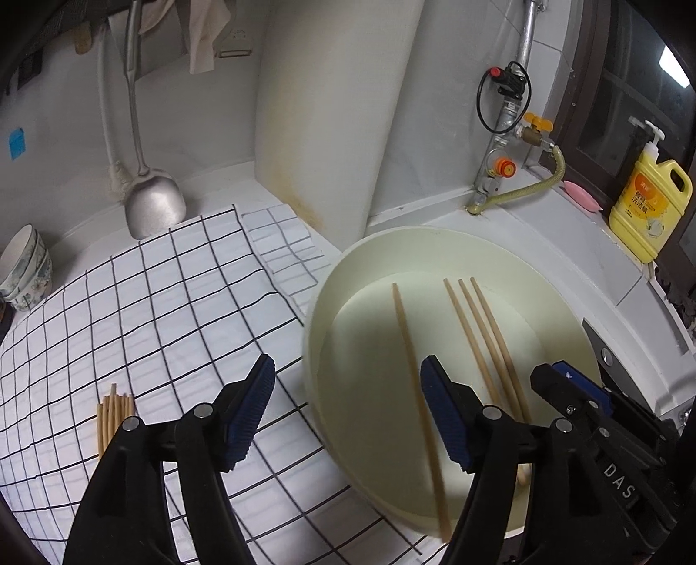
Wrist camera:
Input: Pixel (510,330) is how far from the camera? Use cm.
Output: 26.8 cm
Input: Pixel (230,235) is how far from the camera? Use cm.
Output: 32.1 cm
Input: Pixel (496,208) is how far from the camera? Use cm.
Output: 46.7 cm
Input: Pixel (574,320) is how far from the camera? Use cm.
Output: 21.8 cm
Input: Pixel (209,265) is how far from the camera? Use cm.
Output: 29.8 cm
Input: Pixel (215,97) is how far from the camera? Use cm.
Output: 30.0 cm
